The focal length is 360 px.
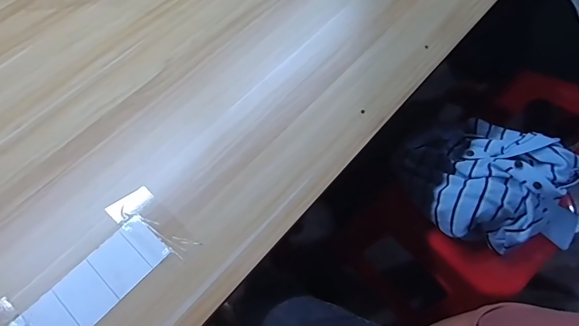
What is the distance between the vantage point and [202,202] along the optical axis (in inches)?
20.17

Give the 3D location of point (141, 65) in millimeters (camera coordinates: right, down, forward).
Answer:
(-241, -159, 602)

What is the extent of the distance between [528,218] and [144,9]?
769 millimetres

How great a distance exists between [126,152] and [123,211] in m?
0.084

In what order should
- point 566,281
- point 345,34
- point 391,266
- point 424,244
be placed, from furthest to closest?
point 391,266 > point 566,281 > point 424,244 > point 345,34

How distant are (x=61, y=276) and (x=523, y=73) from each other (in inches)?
42.63

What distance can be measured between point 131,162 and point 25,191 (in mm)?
143

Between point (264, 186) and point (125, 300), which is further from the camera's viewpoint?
point (264, 186)

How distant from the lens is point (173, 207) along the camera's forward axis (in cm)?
50.6

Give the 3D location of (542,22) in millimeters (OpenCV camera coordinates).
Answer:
(561, -312, 802)

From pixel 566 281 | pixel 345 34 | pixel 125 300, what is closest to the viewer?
pixel 125 300

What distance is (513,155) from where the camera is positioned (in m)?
0.683

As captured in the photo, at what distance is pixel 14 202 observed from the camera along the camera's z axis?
49.6cm

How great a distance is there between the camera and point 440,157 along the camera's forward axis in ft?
2.378

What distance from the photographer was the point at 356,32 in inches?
25.18

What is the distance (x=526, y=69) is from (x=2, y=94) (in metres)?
1.137

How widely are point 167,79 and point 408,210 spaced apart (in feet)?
1.680

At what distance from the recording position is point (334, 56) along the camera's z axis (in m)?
0.617

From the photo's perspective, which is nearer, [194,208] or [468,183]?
[194,208]

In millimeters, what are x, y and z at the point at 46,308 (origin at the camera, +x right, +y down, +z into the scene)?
(-297, 178, 450)

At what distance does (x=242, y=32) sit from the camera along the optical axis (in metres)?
0.654

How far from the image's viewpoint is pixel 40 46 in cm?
65.4
